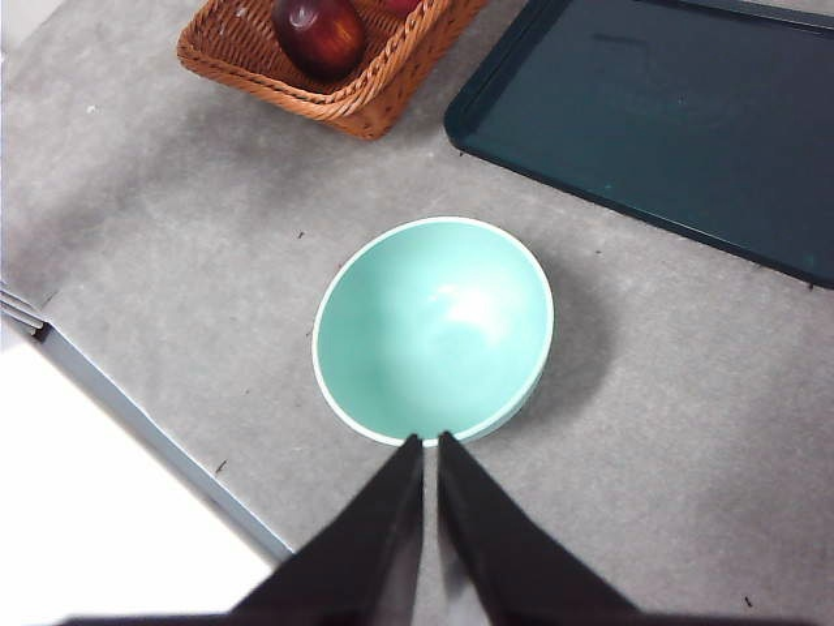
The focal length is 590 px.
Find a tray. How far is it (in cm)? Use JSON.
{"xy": [665, 119], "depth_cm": 35.1}
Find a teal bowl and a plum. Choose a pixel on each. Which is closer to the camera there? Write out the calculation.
Teal bowl: at (433, 329), depth: about 34.1 cm
Plum: at (317, 33), depth: about 40.7 cm
Depths: 34.1 < 40.7
Closer to the camera: teal bowl
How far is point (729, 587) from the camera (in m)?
0.248
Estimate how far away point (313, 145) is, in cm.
44.0
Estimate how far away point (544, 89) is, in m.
0.390
